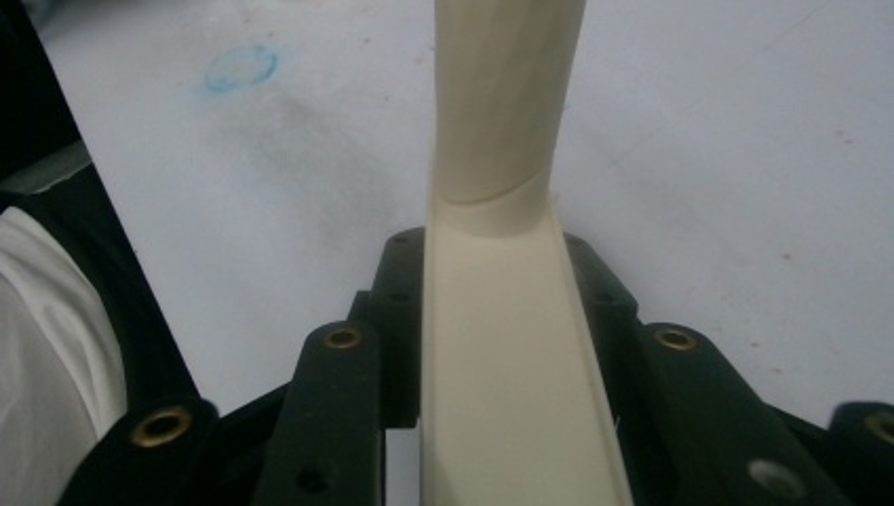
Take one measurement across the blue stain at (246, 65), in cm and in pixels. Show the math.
Physical size ≈ 4.9 cm
Endpoints: (205, 75), (277, 59)
Size in the image = √((277 − 205)² + (75 − 59)²) = 74 px
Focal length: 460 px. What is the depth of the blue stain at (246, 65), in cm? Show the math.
Depth = focal length × physical size / size in the image = 460 × 4.9 / 74 = 30.5 cm
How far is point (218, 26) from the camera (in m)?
0.329
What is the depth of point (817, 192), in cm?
21.1
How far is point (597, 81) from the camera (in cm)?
26.1
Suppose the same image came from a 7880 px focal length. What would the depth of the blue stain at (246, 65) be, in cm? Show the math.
Depth = focal length × physical size / size in the image = 7880 × 4.9 / 74 = 521.8 cm
